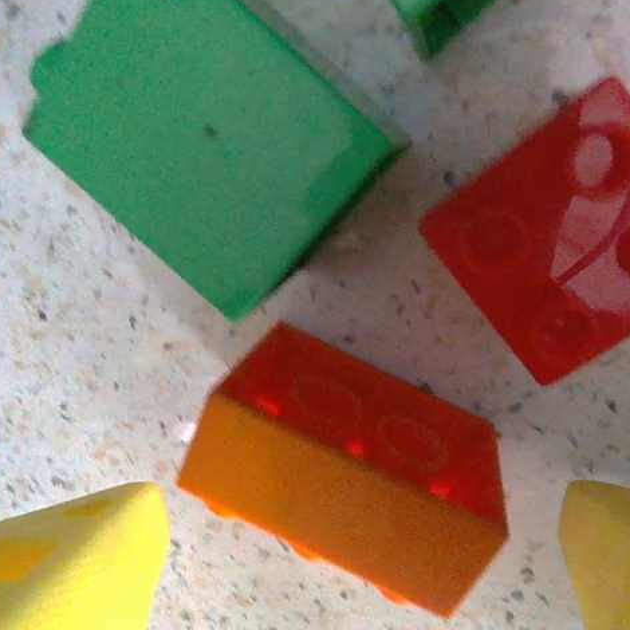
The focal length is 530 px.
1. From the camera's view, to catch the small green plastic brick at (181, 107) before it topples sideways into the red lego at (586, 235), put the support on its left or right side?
Right
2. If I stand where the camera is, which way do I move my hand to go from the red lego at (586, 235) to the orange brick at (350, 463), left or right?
Left
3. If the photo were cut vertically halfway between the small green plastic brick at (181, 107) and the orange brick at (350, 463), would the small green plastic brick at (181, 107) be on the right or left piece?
Left
